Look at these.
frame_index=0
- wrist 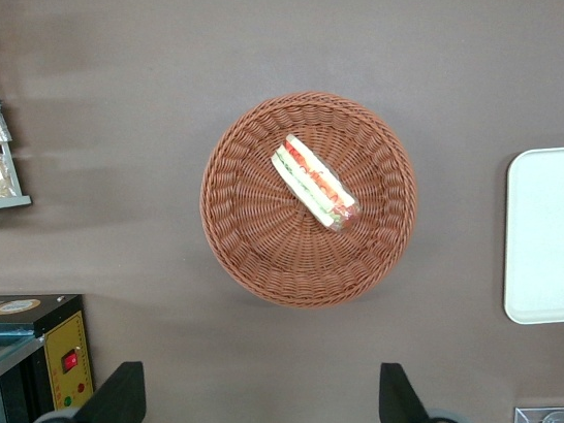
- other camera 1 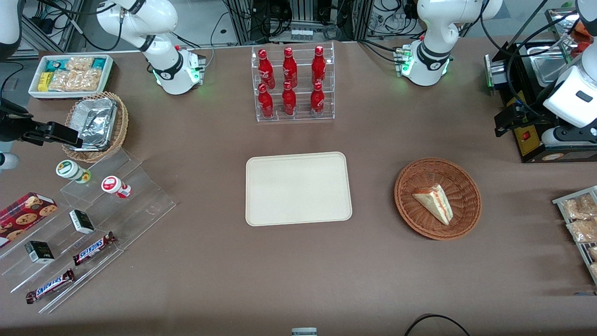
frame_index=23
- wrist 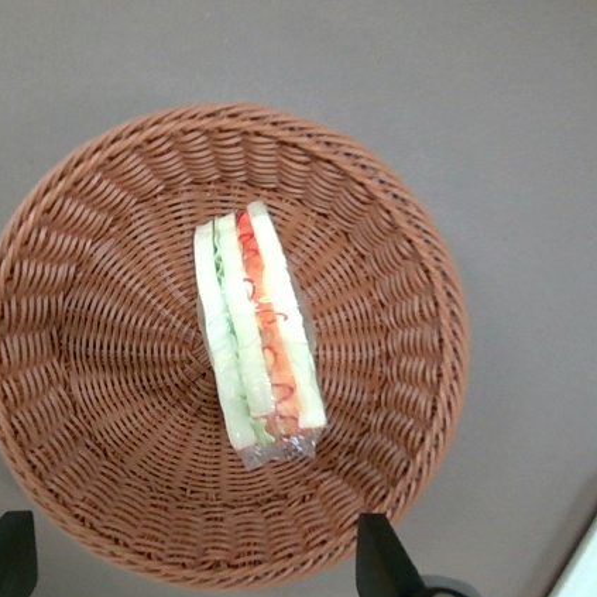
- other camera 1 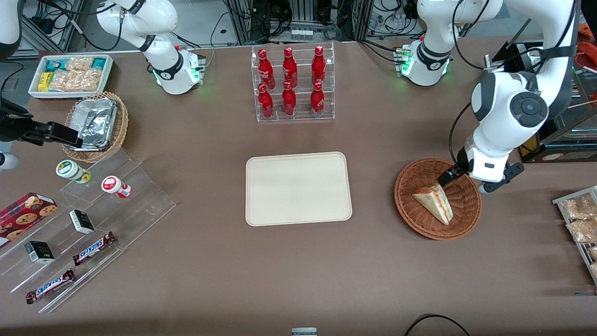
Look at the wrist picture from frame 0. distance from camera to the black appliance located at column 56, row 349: 55.5 centimetres
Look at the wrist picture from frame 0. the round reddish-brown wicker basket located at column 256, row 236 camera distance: 59.6 centimetres
